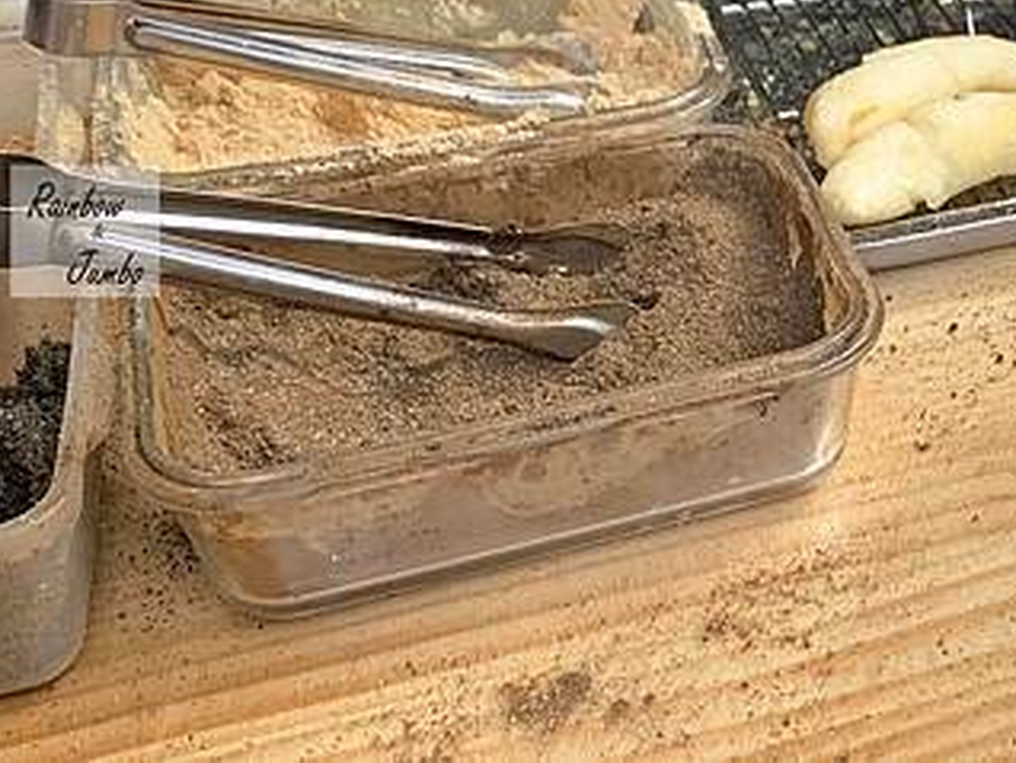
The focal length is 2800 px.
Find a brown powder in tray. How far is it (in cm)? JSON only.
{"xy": [464, 384], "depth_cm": 85.2}
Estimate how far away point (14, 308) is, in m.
0.872
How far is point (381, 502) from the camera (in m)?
0.812
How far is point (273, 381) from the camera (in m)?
0.849
